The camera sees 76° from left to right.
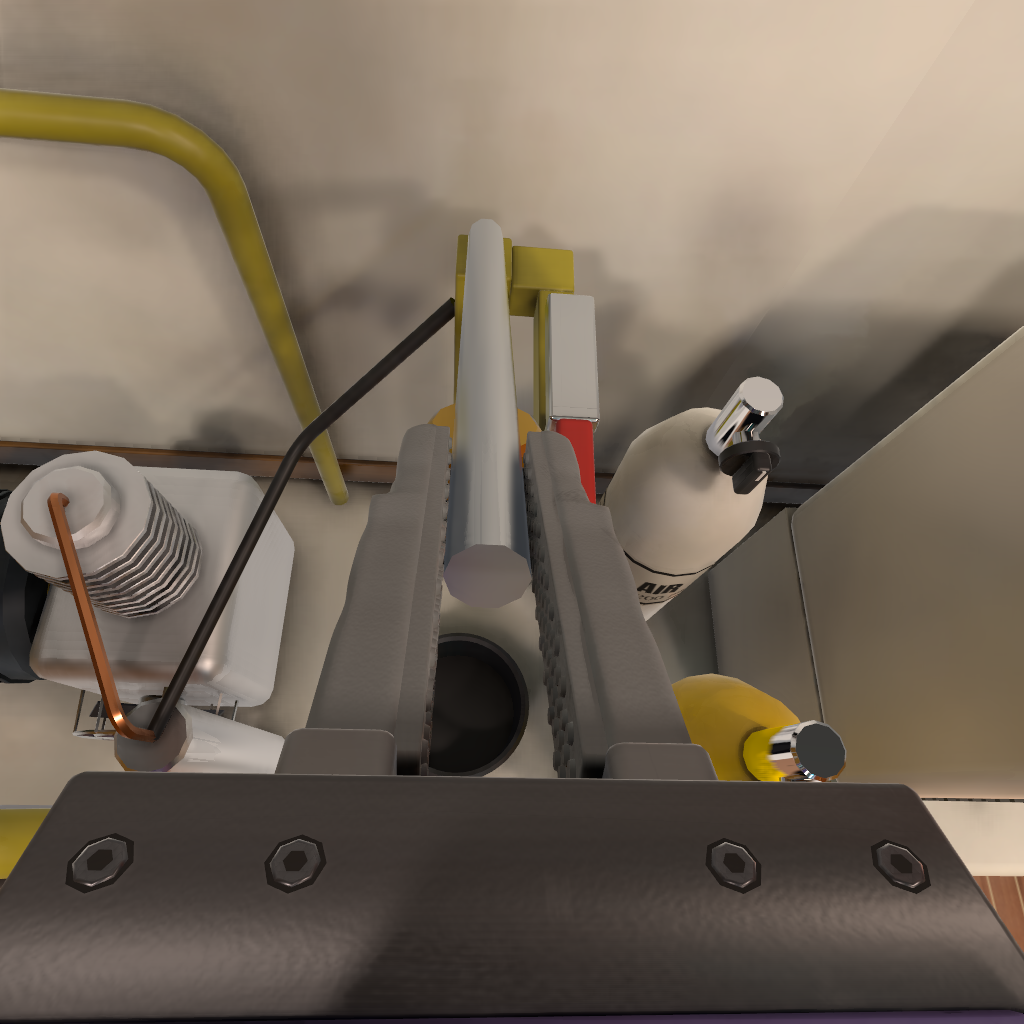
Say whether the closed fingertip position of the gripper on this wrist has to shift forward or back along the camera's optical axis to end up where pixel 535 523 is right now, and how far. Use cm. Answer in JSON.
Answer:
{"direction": "back", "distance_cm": 3.4}

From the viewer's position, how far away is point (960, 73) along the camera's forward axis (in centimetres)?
36.3

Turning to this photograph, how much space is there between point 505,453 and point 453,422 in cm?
4.4

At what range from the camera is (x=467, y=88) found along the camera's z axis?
37.4 cm

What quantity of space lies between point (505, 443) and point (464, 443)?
1.0 cm

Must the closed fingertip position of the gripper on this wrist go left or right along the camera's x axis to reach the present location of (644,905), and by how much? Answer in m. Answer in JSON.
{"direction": "right", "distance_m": 0.017}

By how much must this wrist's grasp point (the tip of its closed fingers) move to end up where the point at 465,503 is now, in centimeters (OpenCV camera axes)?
(-0.3, 1.2, -2.8)

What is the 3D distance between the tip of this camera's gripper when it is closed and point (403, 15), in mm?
303

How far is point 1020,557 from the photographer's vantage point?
369 mm

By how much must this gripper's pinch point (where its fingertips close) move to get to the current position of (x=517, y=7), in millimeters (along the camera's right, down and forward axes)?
(9, -245, 168)

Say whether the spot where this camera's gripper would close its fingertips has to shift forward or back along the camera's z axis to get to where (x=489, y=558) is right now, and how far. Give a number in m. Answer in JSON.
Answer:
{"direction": "back", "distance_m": 0.039}

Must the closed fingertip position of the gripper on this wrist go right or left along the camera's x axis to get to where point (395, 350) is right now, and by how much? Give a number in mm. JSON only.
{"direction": "left", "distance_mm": 66}

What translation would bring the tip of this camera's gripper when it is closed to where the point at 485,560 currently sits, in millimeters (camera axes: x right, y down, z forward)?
(1, 23, -38)

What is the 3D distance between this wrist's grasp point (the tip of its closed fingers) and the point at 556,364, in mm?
130

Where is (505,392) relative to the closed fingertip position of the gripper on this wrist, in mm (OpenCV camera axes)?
(5, -20, 15)

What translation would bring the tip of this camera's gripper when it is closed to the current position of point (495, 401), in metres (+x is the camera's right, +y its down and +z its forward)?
(0.002, -0.016, 0.007)

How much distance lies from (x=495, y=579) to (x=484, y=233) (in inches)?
9.11

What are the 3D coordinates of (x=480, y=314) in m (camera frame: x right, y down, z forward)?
(-0.011, -0.068, 0.225)

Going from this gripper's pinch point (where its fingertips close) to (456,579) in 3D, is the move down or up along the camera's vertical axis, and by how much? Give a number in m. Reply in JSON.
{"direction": "down", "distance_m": 0.027}

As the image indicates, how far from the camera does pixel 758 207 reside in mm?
447
